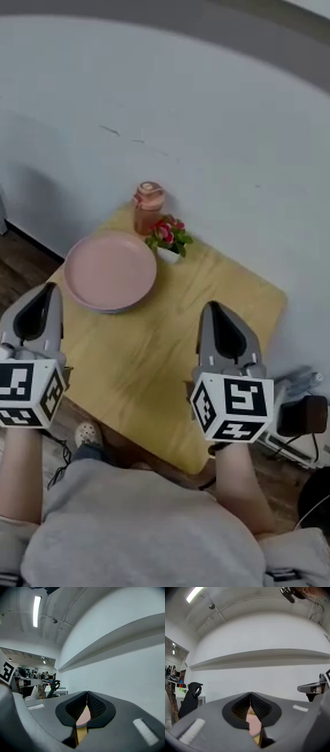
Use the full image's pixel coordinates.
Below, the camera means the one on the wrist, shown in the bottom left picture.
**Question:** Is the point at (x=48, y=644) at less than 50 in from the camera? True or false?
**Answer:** false

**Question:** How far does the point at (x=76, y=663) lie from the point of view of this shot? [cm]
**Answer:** 110.2 cm

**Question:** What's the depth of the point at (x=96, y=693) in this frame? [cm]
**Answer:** 9.1 cm

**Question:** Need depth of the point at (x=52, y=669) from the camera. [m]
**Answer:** 6.735 m

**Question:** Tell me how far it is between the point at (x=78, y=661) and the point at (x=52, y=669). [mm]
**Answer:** 7213 mm

